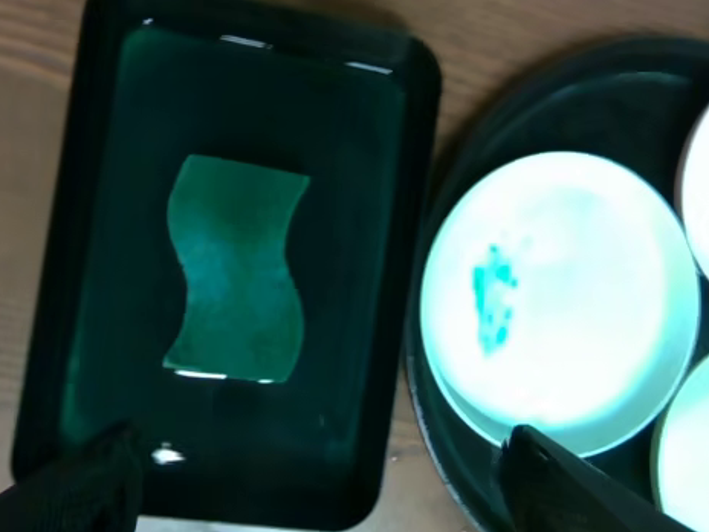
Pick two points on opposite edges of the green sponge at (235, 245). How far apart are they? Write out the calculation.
Physical size ≈ 11.4 cm
Edge pixels: (232, 377), (238, 162)
Apparent size = √((238 - 232)² + (377 - 162)²) = 215 px
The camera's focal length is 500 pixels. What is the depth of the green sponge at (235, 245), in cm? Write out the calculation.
Distance = focal length · physical size / apparent size = 500 · 11.4 / 215 = 26.5 cm
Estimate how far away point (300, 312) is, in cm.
27.6
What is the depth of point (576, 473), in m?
0.080
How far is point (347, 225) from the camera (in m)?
0.300
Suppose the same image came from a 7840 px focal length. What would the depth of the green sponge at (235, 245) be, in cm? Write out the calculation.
Distance = focal length · physical size / apparent size = 7840 · 11.4 / 215 = 415.7 cm
